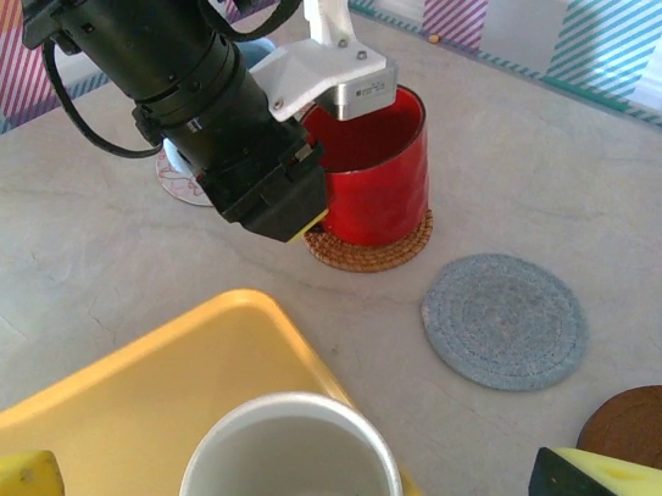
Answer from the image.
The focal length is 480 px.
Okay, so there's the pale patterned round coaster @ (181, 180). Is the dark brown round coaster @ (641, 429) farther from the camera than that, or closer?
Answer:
closer
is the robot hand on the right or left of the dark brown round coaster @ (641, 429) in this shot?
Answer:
left
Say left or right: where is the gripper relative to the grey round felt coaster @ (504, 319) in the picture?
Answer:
left
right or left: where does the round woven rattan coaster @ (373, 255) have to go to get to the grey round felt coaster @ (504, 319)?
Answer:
right
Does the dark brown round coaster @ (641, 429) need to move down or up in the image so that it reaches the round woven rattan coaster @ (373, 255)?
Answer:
up
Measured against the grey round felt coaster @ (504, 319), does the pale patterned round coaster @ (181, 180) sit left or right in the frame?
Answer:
left
